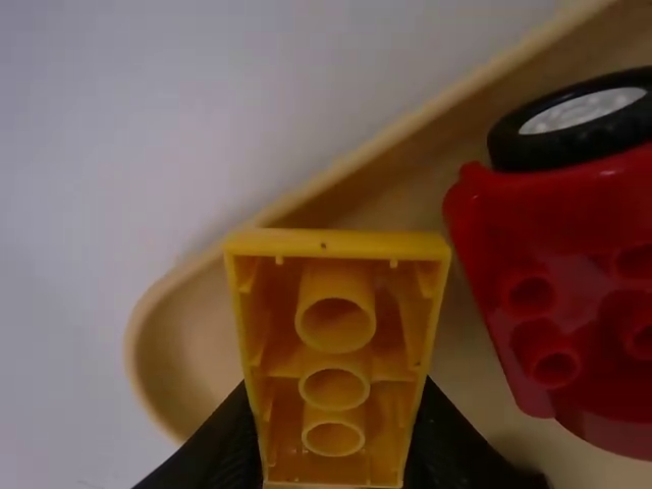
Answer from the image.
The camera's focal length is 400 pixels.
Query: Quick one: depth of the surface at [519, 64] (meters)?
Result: 0.061 m
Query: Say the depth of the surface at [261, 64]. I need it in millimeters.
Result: 75 mm
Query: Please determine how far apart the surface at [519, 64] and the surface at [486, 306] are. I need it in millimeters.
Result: 38 mm
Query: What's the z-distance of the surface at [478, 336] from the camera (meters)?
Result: 0.096 m
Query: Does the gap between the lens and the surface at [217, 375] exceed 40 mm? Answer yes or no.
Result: Yes
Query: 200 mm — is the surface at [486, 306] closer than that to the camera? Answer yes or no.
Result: Yes
